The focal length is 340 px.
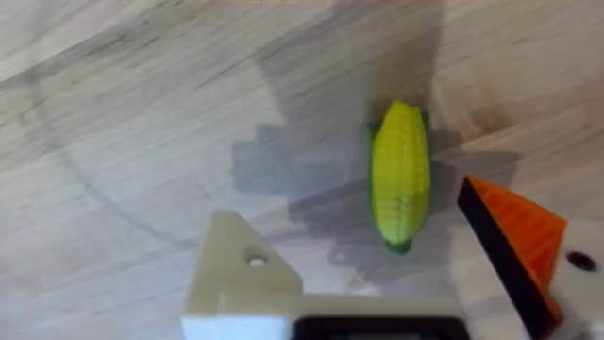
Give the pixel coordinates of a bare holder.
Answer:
[243, 274]

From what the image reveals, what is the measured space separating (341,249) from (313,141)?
8.6 centimetres

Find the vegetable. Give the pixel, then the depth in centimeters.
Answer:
[399,177], 19.3 centimeters

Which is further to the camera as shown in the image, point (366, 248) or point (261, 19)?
point (366, 248)

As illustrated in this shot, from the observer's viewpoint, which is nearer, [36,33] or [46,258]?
[36,33]

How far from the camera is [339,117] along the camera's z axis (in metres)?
0.205

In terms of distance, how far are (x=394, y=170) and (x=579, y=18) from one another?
0.406ft

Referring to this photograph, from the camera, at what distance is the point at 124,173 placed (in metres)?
0.223

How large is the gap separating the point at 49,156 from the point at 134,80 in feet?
0.263

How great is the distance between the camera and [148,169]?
0.729 feet

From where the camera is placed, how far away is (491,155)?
0.702 ft

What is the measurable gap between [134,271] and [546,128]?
11.67 inches

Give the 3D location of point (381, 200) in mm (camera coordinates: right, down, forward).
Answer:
(48, 16, 200)

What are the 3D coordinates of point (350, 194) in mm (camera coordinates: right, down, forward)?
(34, 14, 228)

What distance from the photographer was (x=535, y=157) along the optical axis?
214 mm

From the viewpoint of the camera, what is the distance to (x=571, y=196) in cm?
22.6

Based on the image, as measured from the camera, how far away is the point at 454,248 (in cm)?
24.6

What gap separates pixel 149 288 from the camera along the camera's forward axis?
26.7 centimetres

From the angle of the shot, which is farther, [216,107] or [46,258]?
[46,258]
